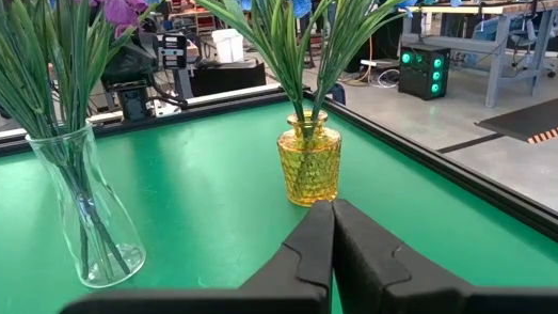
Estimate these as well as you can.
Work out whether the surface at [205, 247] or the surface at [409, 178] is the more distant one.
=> the surface at [409, 178]
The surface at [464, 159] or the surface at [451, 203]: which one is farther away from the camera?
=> the surface at [464, 159]
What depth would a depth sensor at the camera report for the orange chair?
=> orange chair not found
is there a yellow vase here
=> yes
